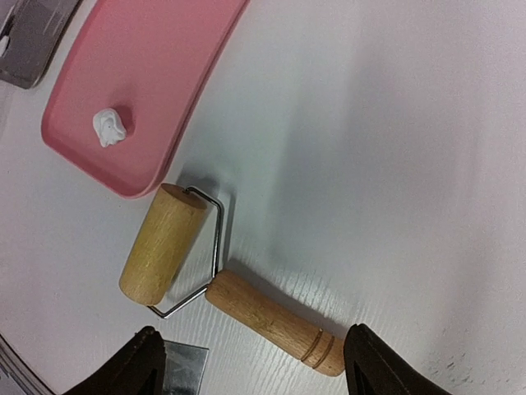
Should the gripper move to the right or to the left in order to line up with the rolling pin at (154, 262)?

left

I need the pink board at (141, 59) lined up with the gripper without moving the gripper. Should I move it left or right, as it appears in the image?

right

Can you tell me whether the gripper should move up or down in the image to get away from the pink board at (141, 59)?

down

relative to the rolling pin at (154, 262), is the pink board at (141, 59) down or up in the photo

up

